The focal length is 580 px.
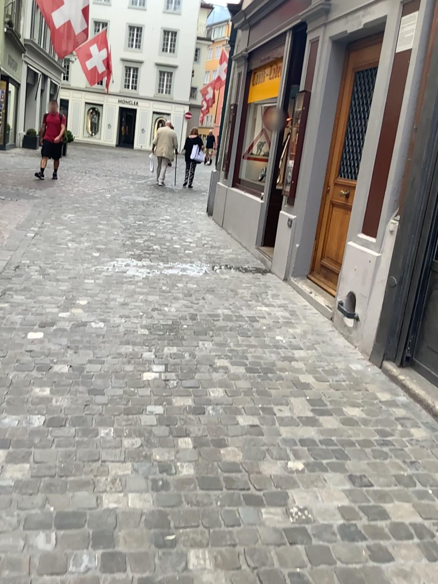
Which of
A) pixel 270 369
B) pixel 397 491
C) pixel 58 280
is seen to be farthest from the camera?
pixel 58 280

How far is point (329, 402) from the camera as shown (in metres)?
3.24

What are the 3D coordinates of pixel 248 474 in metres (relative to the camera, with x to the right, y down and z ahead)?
(0.12, 0.77, 2.47)

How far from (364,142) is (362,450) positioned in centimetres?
231

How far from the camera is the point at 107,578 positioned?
6.04 ft

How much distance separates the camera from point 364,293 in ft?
13.1

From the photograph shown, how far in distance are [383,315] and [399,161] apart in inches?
39.2

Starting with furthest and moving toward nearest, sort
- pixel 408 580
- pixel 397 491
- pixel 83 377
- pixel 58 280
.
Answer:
pixel 58 280, pixel 83 377, pixel 397 491, pixel 408 580

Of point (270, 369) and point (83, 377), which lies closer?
point (83, 377)

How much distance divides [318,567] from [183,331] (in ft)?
7.47

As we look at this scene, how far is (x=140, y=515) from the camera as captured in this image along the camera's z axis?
2139mm

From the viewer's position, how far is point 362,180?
13.5ft

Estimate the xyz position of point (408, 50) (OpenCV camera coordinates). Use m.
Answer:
(1.25, -1.60, 3.75)

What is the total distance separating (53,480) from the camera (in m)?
2.29

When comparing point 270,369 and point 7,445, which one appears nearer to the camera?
point 7,445

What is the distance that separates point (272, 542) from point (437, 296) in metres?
1.94

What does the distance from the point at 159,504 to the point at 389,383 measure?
6.19ft

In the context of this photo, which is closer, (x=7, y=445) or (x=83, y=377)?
(x=7, y=445)

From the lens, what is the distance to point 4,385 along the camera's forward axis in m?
3.02

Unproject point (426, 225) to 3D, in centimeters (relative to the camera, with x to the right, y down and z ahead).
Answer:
(126, -40, 349)

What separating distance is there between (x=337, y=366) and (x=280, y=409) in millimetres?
843

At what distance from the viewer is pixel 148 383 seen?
323 centimetres

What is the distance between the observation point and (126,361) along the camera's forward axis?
349 centimetres
